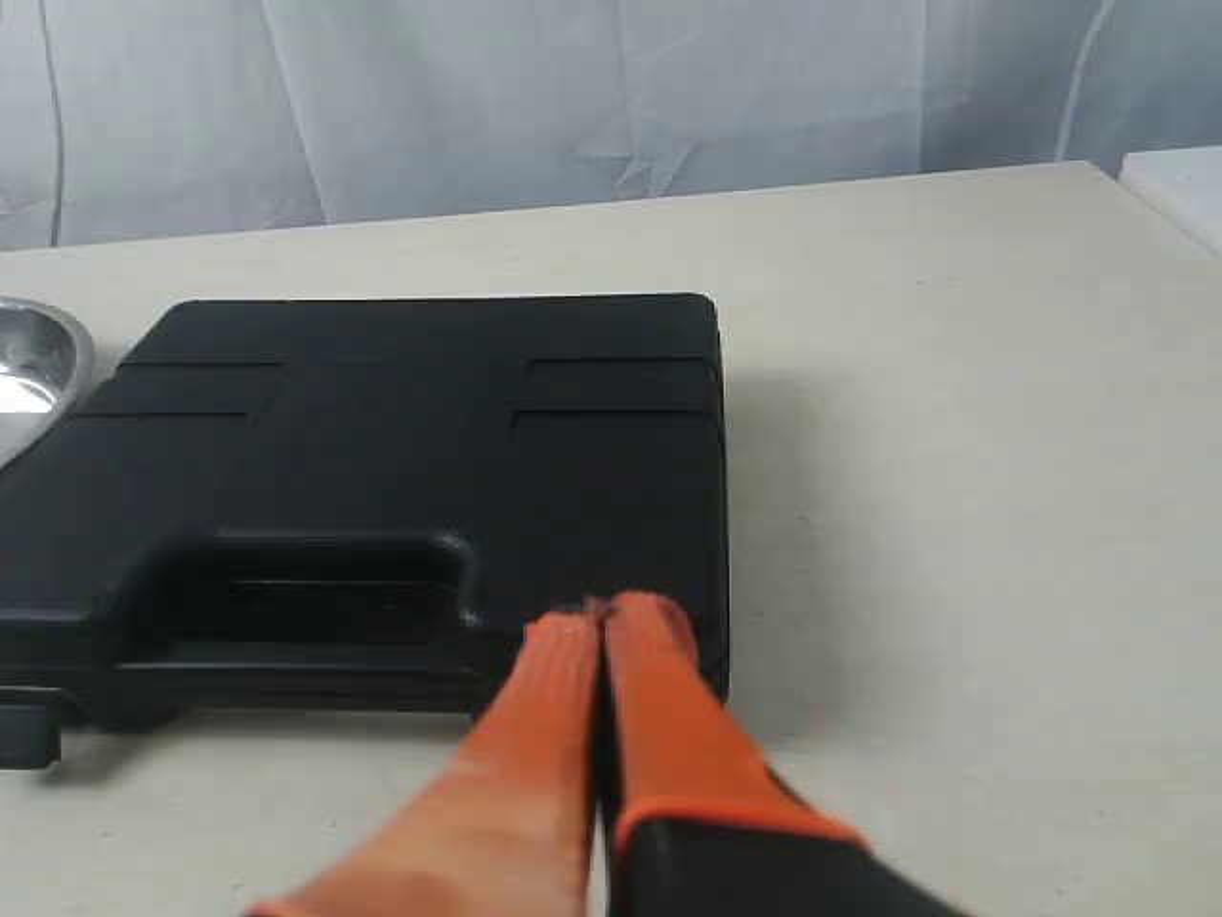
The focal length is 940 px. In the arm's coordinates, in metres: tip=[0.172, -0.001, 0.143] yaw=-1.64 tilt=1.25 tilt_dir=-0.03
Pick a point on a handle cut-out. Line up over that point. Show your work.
Handle cut-out: at (333, 585)
Where the gripper would land: below the image
Offset right in the image ≈ -0.107 m
Offset up in the image ≈ 0.147 m
Image right, in the arm's axes = (cos(yaw), sin(yaw)) = (cos(-1.64), sin(-1.64)) = (-0.069, -0.998)
Image up, in the arm's axes = (-sin(yaw), cos(yaw)) = (0.998, -0.069)
Move = offset right × image right + offset up × image up = -0.107 × (-0.069, -0.998) + 0.147 × (0.998, -0.069) = (0.154, 0.097) m
Goal = tip + move = (0.172, -0.001) + (0.154, 0.097) = (0.326, 0.096) m
Distance to move = √(0.154² + 0.097²) = 0.182 m
Lined up to begin with (within 0.02 m)? 0.182 ≥ 0.02, so no
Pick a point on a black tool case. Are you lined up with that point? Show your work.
Black tool case: at (401, 461)
Where the gripper would land: below the image
Offset right in the image ≈ -0.084 m
Offset up in the image ≈ 0.182 m
Image right, in the arm's axes = (cos(yaw), sin(yaw)) = (cos(-1.64), sin(-1.64)) = (-0.069, -0.998)
Image up, in the arm's axes = (-sin(yaw), cos(yaw)) = (0.998, -0.069)
Move = offset right × image right + offset up × image up = -0.084 × (-0.069, -0.998) + 0.182 × (0.998, -0.069) = (0.187, 0.071) m
Goal = tip + move = (0.172, -0.001) + (0.187, 0.071) = (0.359, 0.070) m
Distance to move = √(0.187² + 0.071²) = 0.200 m
Lined up (within 0.02 m)? 0.200 ≥ 0.02, so no
